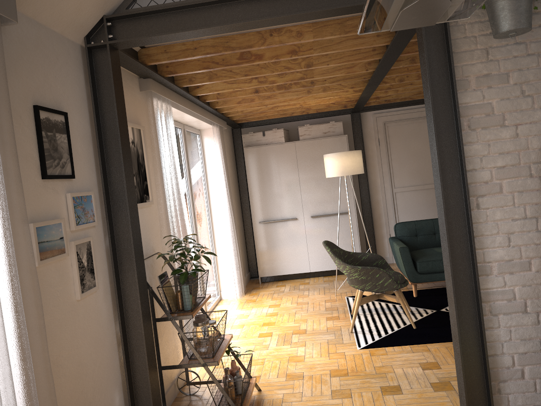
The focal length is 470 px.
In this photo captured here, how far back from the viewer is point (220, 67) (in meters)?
3.53

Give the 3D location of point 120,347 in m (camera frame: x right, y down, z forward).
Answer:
(-0.86, 0.94, 2.68)

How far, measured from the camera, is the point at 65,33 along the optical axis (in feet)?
8.02

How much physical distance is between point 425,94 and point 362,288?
2319mm

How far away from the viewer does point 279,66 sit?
391cm

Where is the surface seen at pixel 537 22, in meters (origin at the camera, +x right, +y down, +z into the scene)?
(1.40, -0.84, 2.46)

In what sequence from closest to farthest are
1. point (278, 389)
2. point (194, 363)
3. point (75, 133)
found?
point (75, 133), point (194, 363), point (278, 389)

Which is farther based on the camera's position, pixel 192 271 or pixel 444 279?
pixel 444 279

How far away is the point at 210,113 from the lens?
5439mm

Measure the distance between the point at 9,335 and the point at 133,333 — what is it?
992 millimetres

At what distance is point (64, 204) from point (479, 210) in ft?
6.99

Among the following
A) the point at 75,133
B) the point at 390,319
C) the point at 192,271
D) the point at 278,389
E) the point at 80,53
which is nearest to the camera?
the point at 75,133

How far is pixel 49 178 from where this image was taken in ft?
7.00

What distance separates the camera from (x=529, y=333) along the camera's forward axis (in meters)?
2.49

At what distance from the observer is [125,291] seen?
2.66 meters

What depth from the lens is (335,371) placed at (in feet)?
11.6

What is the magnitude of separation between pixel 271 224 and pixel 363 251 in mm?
1560

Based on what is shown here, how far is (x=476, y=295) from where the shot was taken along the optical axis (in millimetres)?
2451

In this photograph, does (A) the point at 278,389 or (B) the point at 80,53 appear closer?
(B) the point at 80,53

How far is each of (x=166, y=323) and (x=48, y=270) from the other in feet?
5.02

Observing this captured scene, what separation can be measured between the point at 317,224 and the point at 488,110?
4.38 metres

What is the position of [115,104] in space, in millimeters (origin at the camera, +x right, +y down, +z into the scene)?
(-855, -432, 2590)

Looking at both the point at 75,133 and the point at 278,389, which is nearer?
the point at 75,133
